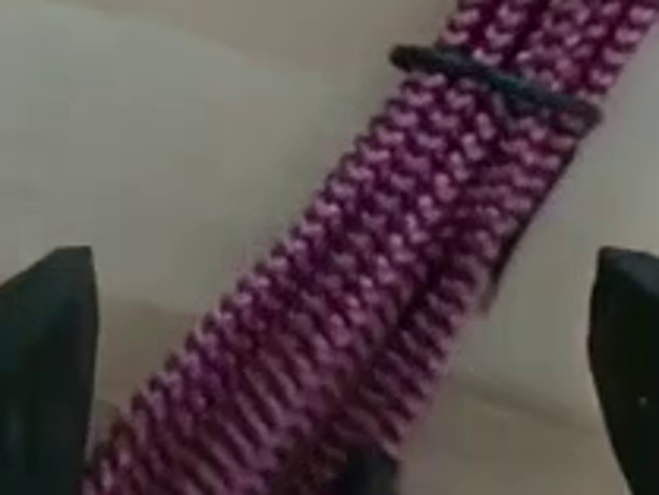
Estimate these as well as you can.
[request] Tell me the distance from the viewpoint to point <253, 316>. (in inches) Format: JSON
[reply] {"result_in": 4.7}
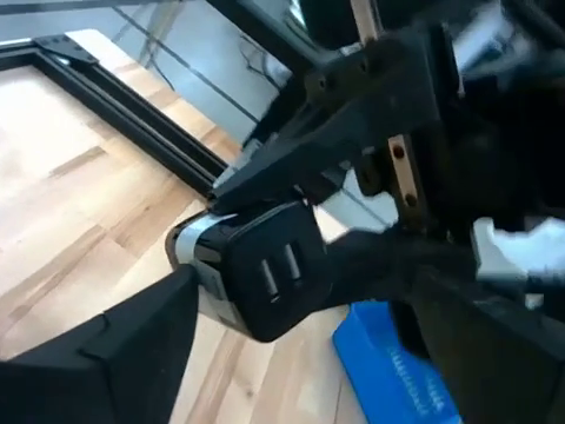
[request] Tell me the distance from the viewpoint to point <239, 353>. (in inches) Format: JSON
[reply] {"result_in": 15.2}
